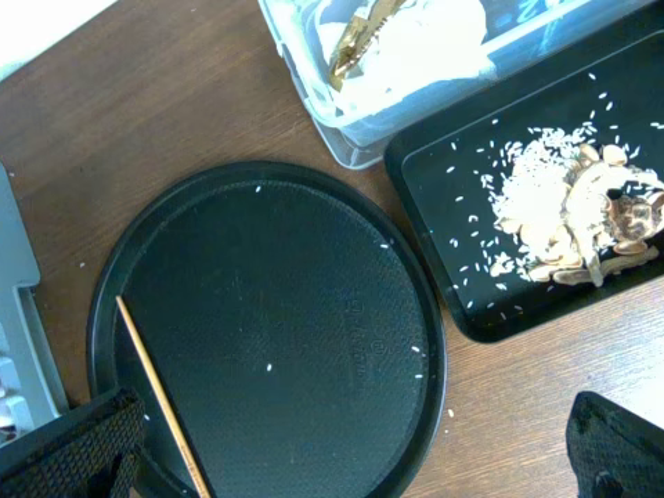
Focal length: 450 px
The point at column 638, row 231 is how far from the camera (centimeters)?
33.5 cm
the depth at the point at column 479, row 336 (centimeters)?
36.3 cm
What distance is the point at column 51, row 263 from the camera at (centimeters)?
51.9 cm
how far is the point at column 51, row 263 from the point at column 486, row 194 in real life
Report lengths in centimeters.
47.4 cm
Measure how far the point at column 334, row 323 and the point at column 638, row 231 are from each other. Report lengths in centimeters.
26.2 cm
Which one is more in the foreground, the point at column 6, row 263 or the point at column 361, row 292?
the point at column 361, row 292
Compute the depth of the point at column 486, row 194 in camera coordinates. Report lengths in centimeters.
38.5 cm
